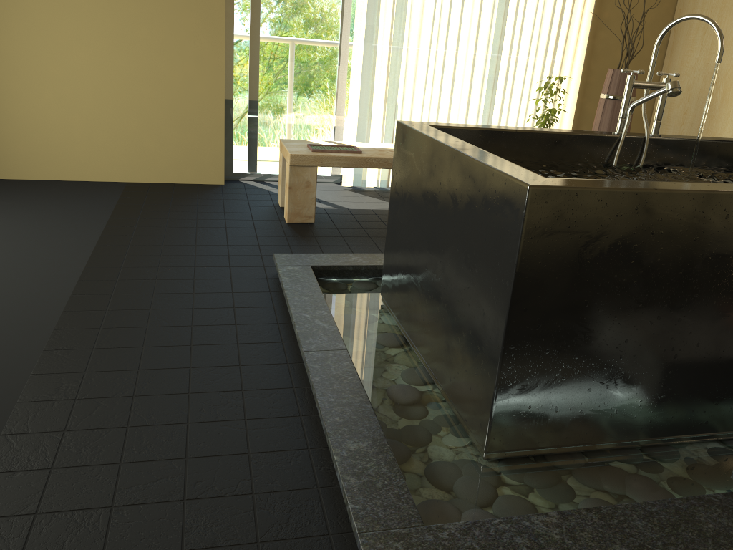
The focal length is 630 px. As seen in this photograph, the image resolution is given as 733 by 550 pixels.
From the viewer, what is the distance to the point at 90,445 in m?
1.61

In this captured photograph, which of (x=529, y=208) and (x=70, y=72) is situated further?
(x=70, y=72)

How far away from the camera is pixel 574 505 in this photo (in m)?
1.52

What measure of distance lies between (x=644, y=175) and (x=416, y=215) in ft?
2.90

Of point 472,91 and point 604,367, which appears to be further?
point 472,91

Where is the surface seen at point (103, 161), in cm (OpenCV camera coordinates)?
(-173, -68, 418)

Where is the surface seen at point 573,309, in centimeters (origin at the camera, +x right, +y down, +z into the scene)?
(50, 11, 154)

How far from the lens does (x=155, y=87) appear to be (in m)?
4.10

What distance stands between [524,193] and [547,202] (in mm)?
55

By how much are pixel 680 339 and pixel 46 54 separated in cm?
387

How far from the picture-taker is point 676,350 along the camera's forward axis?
65.5 inches

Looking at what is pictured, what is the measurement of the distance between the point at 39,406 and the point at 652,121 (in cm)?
477

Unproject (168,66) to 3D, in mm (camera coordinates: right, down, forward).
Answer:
(-1270, -1277, 4073)

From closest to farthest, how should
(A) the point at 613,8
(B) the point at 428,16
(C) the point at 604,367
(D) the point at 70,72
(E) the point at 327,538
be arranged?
(E) the point at 327,538 → (C) the point at 604,367 → (D) the point at 70,72 → (B) the point at 428,16 → (A) the point at 613,8

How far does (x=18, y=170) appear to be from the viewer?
13.4 ft

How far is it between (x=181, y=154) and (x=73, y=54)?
2.85ft

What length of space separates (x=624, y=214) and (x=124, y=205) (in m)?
3.03

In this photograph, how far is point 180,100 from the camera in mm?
4162

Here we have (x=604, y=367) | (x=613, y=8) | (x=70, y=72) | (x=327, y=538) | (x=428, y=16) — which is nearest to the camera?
(x=327, y=538)

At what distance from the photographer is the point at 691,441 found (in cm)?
180

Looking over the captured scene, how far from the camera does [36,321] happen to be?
224cm

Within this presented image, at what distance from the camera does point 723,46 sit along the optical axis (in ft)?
7.45
